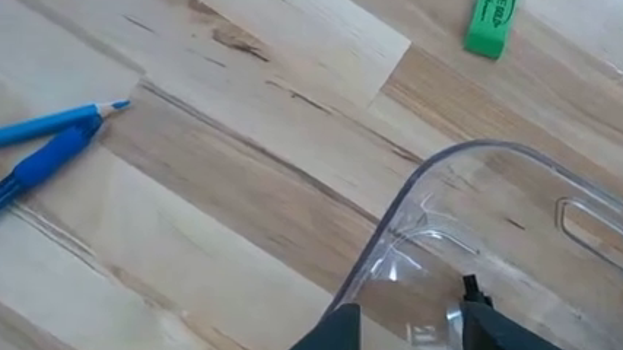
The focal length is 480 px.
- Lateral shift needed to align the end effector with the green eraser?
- Right by 1.9 inches
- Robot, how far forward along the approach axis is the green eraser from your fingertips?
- 6.7 inches
